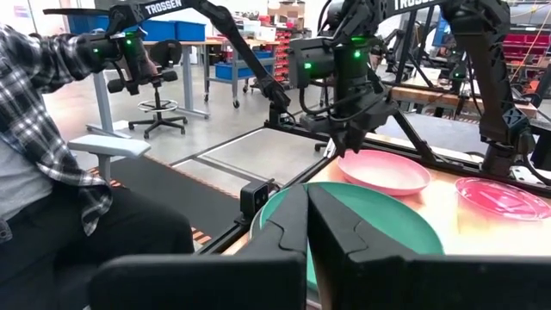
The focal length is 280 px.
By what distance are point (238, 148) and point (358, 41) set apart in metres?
2.859

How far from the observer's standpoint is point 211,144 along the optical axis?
3.325 metres

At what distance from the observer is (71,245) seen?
0.631 metres

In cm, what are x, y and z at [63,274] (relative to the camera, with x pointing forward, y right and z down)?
(59.6, -45.4, 25.4)

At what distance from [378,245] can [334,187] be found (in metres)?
0.453

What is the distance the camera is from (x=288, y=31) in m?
5.563

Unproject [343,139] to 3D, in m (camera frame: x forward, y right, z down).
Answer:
(0.496, 0.124, -0.031)

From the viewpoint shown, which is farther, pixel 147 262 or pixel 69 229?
pixel 69 229

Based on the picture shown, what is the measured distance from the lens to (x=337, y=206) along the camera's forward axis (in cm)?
8.3

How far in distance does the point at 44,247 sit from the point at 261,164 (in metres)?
2.310

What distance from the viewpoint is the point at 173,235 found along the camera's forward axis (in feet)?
2.515

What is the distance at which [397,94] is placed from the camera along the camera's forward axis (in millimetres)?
2273

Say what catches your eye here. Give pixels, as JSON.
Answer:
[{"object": "plaid shirt", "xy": [43, 112]}]

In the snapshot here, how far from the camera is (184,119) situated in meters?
3.871

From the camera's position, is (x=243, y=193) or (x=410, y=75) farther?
(x=410, y=75)

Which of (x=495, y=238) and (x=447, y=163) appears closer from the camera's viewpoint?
(x=495, y=238)

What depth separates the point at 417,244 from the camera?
0.400m

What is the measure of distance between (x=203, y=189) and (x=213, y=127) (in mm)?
1697
